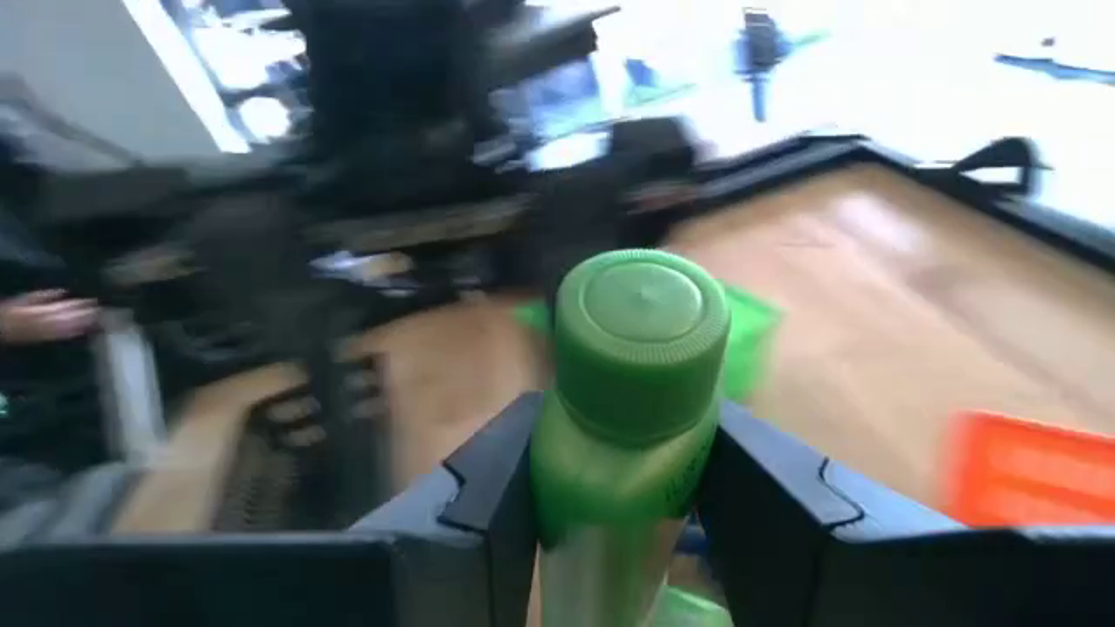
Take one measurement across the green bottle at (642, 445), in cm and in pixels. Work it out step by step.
Real size ≈ 2.4 cm
Endpoints: (536, 426), (705, 457)
Size in pixels = √((705 − 536)² + (457 − 426)²) = 172 px
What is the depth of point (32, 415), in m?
0.575
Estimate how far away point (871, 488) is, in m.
0.067
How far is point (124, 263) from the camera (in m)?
0.156
